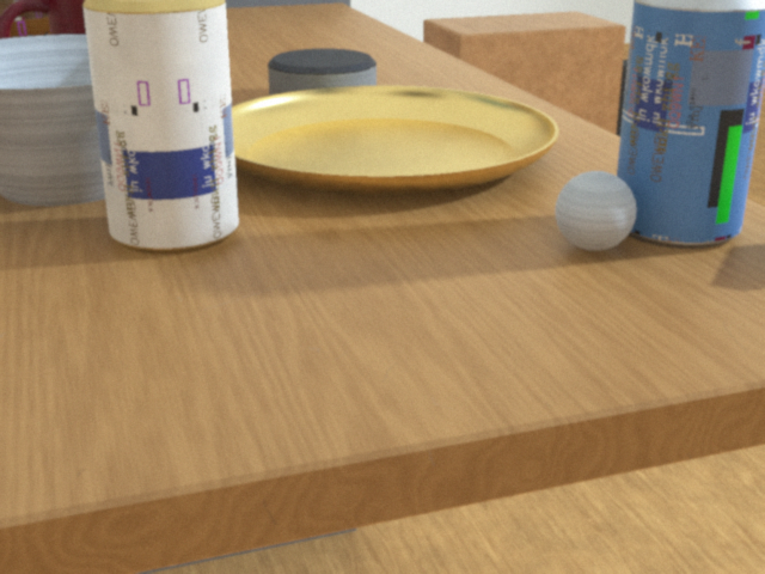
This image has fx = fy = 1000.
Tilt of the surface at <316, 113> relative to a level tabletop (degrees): 27°
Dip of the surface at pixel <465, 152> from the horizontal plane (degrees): 0°
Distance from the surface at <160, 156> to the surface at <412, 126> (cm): 27.8 centimetres
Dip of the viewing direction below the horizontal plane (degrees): 24°
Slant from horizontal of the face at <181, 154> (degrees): 90°
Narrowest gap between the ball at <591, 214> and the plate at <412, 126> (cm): 6.3 centimetres
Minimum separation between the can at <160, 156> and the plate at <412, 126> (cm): 3.4 centimetres
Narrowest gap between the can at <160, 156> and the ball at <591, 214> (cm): 16.3 centimetres
